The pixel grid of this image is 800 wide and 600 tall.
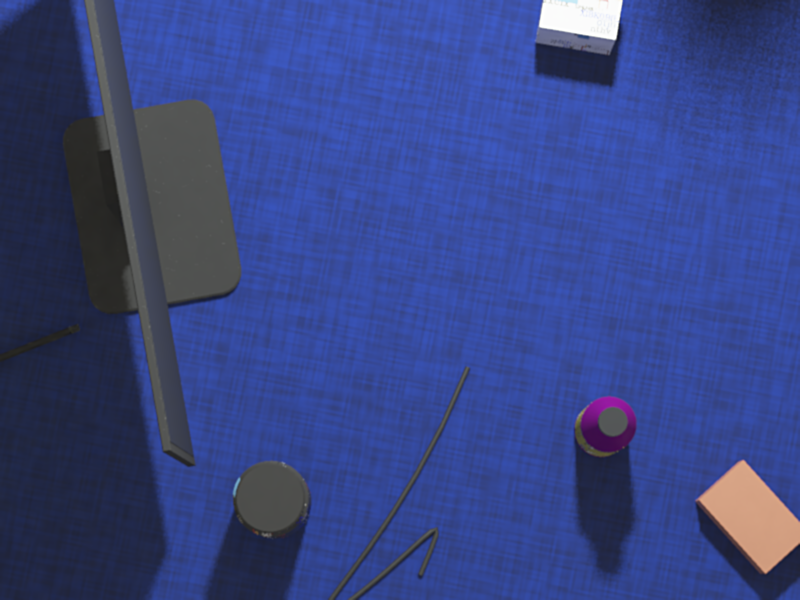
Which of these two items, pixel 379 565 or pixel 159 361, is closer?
pixel 159 361

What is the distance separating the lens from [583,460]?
10.813 feet

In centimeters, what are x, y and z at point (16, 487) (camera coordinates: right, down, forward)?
(-42.0, 20.5, 329.0)

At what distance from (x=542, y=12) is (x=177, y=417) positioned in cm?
62.0

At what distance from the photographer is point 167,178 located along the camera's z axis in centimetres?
331.3

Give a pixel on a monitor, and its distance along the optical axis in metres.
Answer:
[155,214], 3.309 metres

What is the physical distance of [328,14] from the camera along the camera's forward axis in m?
3.34

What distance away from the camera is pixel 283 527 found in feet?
10.30

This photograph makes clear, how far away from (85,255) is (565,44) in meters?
0.58

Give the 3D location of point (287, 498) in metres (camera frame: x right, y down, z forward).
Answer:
(-0.118, 0.208, 3.142)

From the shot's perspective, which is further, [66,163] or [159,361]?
[66,163]

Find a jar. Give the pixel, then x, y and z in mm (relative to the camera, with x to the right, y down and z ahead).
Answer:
[272, 499], at (-133, 209, 3142)

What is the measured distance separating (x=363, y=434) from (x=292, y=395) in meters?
0.09

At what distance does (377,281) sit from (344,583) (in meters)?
0.33

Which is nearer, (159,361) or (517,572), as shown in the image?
(159,361)

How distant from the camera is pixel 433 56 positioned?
10.949 ft

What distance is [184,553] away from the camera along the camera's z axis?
129.31 inches

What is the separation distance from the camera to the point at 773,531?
3.25m

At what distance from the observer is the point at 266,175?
3.32 m
